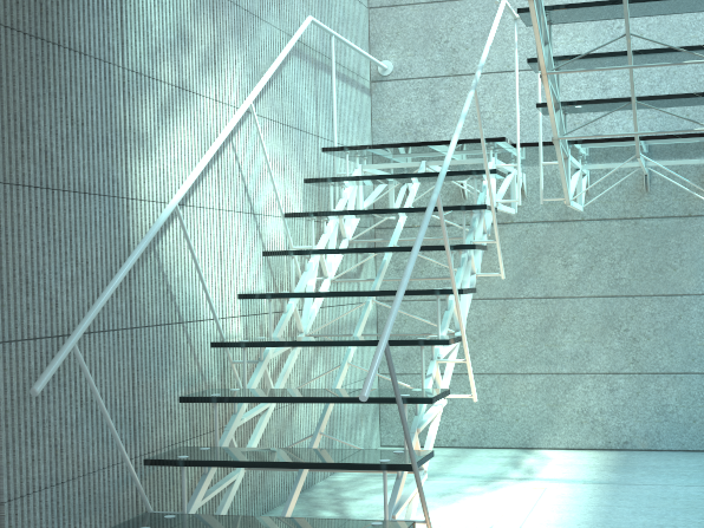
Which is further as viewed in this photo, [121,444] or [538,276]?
[538,276]

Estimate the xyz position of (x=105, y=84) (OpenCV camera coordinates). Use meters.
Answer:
(-0.74, -0.54, 3.22)

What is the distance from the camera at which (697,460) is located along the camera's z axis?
5028 millimetres

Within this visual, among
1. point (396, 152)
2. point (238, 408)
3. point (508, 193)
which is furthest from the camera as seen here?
point (508, 193)

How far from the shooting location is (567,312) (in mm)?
5467

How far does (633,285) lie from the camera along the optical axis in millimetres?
5357

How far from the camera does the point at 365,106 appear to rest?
571cm

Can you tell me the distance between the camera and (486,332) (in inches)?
221

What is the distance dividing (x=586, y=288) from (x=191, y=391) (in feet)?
8.27

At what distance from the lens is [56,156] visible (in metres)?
2.97

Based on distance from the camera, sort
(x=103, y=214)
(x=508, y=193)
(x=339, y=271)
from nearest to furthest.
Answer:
(x=103, y=214) → (x=339, y=271) → (x=508, y=193)

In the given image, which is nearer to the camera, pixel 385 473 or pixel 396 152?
pixel 385 473

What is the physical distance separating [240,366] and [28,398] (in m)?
1.33

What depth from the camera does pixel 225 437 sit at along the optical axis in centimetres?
341

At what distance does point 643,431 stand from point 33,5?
374cm

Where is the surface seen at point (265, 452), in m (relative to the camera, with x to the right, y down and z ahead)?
(-0.26, 0.57, 3.17)

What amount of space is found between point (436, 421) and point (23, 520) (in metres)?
1.37

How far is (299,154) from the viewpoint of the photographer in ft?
15.6

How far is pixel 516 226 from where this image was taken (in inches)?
219

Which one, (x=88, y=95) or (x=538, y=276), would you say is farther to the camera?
(x=538, y=276)

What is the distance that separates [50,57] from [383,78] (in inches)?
120

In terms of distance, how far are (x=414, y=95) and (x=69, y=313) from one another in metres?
3.15

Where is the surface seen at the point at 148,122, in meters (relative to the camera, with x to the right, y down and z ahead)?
(-0.65, -0.46, 3.45)
